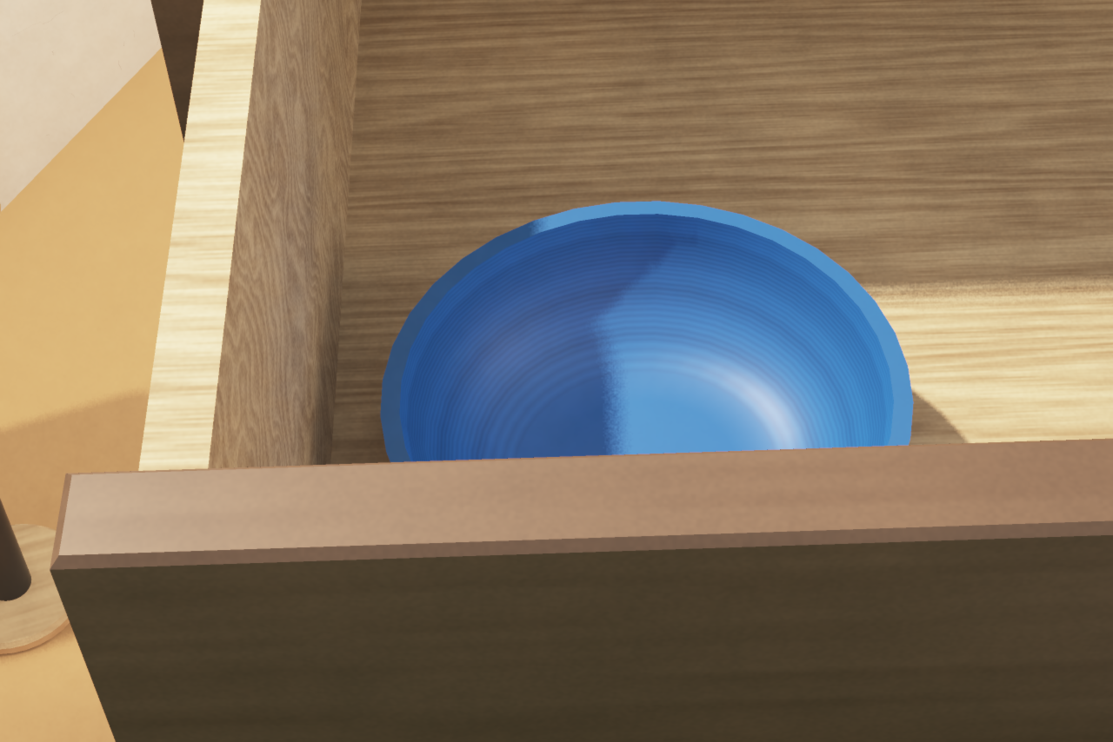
- Could you estimate how far the surface at x=802, y=602 is from the camera in centimetres?
- 21.6cm or so.
- Is the surface at x=947, y=248 nearer the camera than the surface at x=1009, y=661, or is it the reverse?
- the surface at x=1009, y=661
- quick q: the surface at x=622, y=625 farther from cam than the surface at x=303, y=6? Yes or no?
- no
- Estimate how far from the lens the surface at x=0, y=606 is. Report lengths in centimetres.
- Maybe 98.4cm.
